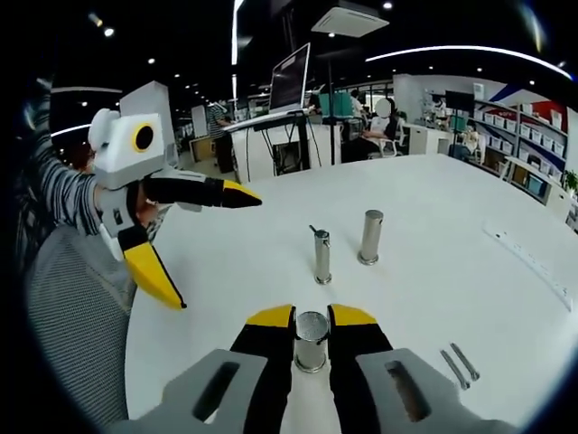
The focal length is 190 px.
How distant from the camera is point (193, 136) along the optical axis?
4.25 m

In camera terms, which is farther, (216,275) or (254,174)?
(254,174)

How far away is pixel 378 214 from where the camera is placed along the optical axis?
0.19m

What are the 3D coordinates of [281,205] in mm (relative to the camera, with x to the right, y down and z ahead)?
(-38, -29, 364)

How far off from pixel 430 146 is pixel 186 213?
3.55 metres

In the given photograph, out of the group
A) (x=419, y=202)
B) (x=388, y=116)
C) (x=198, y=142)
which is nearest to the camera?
(x=419, y=202)

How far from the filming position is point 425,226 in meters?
0.27

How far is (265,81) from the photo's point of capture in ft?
13.58

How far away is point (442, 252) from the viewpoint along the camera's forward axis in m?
0.21

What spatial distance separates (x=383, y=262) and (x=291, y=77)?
64.9 cm

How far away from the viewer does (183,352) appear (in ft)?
0.41

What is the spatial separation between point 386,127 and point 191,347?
2.61 metres

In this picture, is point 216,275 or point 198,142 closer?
point 216,275

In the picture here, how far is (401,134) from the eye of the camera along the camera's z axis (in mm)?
3002

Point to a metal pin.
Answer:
[312, 339]

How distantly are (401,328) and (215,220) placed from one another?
342 millimetres

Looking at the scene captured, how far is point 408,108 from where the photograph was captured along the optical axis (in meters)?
4.25

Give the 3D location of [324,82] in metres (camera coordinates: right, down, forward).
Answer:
(0.222, -1.302, 1.450)
